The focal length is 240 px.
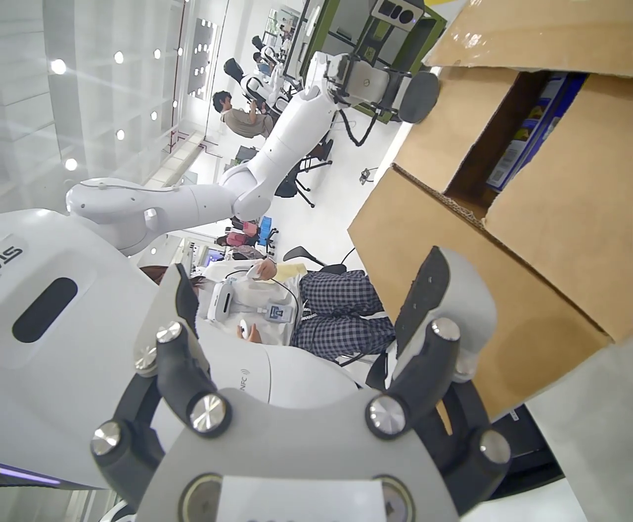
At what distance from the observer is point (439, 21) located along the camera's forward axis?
1.277 metres

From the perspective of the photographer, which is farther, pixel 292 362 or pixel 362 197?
pixel 362 197

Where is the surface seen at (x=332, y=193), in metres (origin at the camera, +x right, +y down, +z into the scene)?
(0.282, -0.659, 2.593)

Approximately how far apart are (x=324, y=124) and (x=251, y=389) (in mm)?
465

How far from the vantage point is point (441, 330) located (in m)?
0.070

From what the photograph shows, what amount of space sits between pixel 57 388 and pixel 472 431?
30.0 centimetres

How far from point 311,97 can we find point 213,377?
1.585 ft

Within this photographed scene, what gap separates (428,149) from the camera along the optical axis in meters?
0.276

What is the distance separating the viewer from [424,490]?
0.046 m

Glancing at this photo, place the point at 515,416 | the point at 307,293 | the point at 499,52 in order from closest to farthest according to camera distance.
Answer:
the point at 499,52 < the point at 515,416 < the point at 307,293

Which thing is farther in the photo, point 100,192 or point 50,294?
point 100,192

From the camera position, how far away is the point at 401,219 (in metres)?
0.288

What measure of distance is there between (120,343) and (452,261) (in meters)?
0.310

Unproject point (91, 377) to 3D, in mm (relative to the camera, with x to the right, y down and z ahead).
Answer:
(-203, 118, 210)

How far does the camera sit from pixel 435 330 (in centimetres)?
7.0

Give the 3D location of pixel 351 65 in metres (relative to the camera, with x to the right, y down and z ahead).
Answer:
(0.061, -0.247, 0.298)

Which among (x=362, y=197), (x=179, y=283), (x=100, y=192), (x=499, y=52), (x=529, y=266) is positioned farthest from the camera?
(x=362, y=197)

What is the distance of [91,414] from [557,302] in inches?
15.05

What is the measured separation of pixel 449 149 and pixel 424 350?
0.838ft

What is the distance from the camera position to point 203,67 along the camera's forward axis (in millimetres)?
5233

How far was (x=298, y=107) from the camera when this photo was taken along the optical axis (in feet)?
1.423

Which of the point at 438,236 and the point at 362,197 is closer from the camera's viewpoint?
the point at 438,236

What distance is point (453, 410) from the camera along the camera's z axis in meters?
0.069
